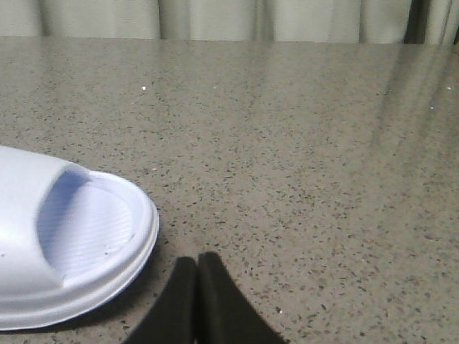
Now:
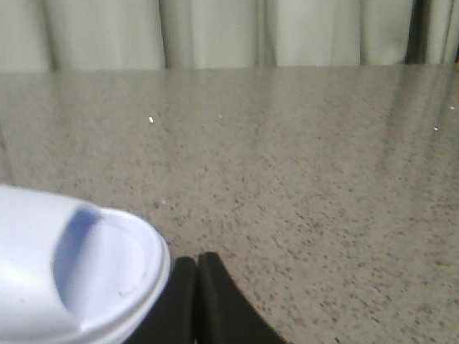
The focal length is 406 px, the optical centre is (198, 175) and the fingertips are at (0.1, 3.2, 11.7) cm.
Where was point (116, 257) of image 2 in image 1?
[104, 218]
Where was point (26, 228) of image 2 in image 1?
[10, 187]
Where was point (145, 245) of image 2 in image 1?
[135, 209]
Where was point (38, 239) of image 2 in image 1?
[22, 198]
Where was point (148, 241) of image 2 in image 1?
[137, 205]
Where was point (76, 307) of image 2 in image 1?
[60, 264]
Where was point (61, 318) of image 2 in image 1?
[43, 275]
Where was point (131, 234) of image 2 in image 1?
[120, 198]
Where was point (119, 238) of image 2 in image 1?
[107, 200]
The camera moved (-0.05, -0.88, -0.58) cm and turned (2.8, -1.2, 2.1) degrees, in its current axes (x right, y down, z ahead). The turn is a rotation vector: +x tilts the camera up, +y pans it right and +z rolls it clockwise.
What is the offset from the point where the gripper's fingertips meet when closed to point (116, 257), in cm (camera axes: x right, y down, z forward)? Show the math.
Match in image 1: (104, 218)
Lens distortion: small
Without the rotation = (104, 218) rotated by (-2.8, 1.2, -2.1) degrees = (114, 241)
Parallax in y = 241 - 257 = -16 px
Pixels from centre = 241 - 175 = 66 px
Depth = (focal length × move down - pixels from centre × move ahead) / parallax = (406 × (-0.88) - 66 × (-0.58)) / (-16) = (-357.28 - (-38.28)) / (-16) = -319 / (-16) = 19.9 cm
Right of the camera = (x - centre x) × depth / focal length = (116 - 198) × 19.9 / 406 = -4.0 cm
Down from the camera = (y - centre y) × depth / focal length = (257 - 175) × 19.9 / 406 = 4.0 cm
From the fingertips = (right, down, depth) - fingertips = (-4.0, 4.0, 19.9) - (0.1, 3.2, 11.7) = (-4.1, 0.8, 8.2) cm
Would the fingertips close on that exact spot? no
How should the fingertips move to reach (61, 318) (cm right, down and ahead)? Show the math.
Match in image 1: (43, 275)
Lens distortion: small
Without the rotation = (43, 275) rotated by (-2.8, 1.2, -2.1) degrees = (55, 301)
Parallax in y = 301 - 318 = -17 px
Pixels from centre = 301 - 175 = 126 px
Depth = (focal length × move down - pixels from centre × move ahead) / parallax = (406 × (-0.88) - 126 × (-0.58)) / (-17) = (-357.28 - (-73.08)) / (-17) = -284.2 / (-17) = 16.7 cm
Right of the camera = (x - centre x) × depth / focal length = (61 - 198) × 16.7 / 406 = -5.6 cm
Down from the camera = (y - centre y) × depth / focal length = (318 - 175) × 16.7 / 406 = 5.9 cm
From the fingertips = (right, down, depth) - fingertips = (-5.6, 5.9, 16.7) - (0.1, 3.2, 11.7) = (-5.7, 2.7, 5.0) cm
Would the fingertips close on that exact spot? no
